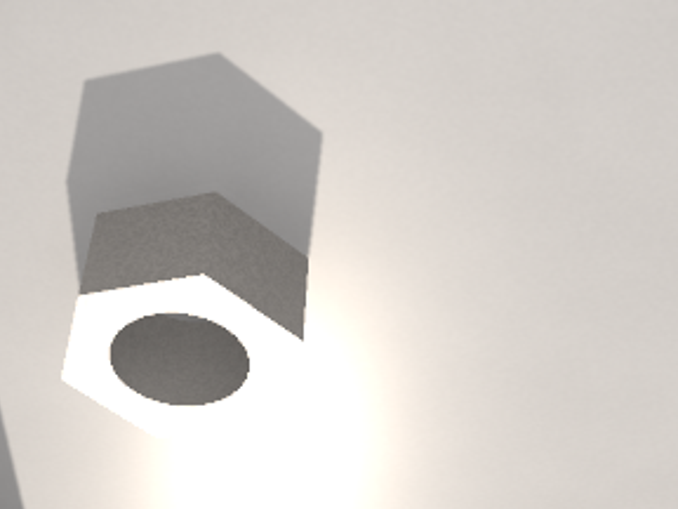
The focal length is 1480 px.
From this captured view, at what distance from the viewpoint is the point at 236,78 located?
0.519ft

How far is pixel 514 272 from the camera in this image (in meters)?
0.18

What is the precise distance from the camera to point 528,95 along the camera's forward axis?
0.16m

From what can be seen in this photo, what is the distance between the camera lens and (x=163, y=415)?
177 mm

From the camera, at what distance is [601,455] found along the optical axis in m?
0.20

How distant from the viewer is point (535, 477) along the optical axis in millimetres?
205

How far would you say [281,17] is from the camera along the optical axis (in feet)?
0.50

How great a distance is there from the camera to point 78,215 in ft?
0.57
